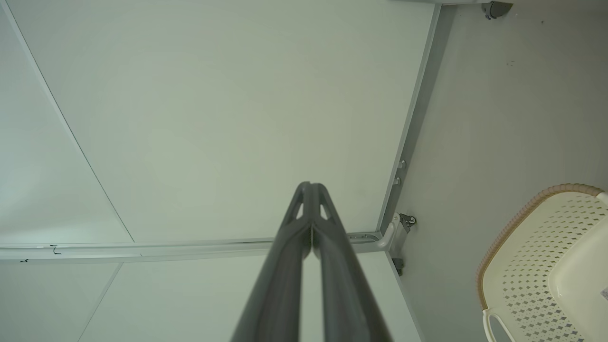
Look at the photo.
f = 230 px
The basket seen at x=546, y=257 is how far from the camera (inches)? 15.5 inches.
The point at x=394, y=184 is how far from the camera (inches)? 41.4 inches.
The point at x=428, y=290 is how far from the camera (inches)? 33.5 inches.
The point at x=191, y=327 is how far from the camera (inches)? 30.7 inches.
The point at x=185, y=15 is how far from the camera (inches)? 24.2 inches.
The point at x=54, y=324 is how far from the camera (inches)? 30.1 inches.
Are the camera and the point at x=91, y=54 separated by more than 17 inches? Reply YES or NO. YES.
